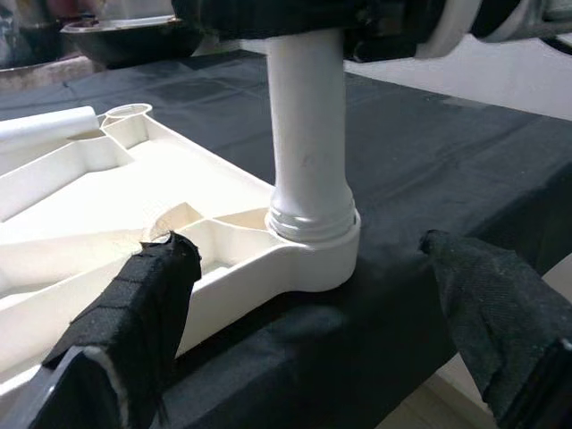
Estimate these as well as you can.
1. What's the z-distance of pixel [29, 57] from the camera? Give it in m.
0.962 metres
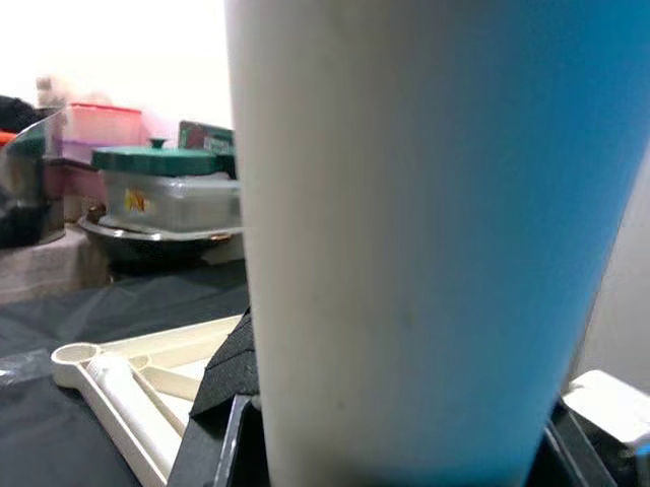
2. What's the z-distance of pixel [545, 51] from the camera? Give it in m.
0.037 metres
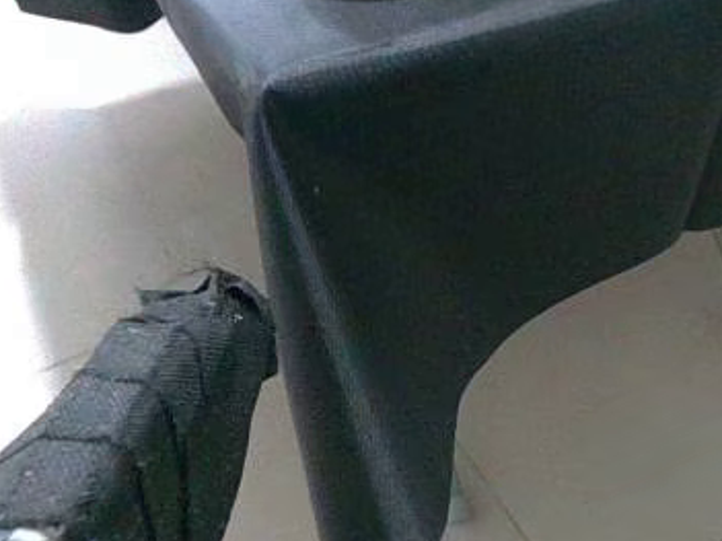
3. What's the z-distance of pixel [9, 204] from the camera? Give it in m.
1.143 metres
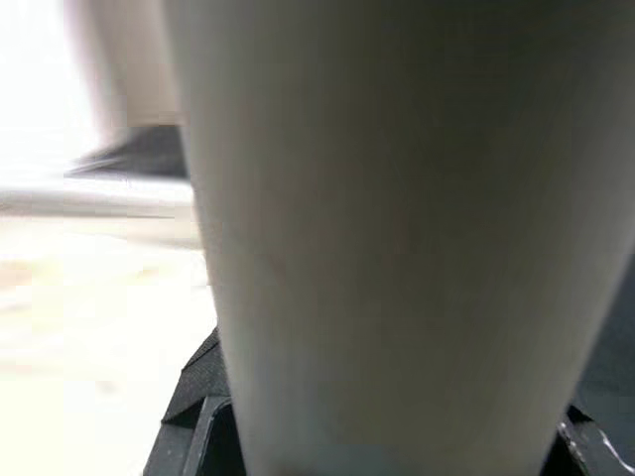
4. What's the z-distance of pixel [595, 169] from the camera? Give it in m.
0.043 metres
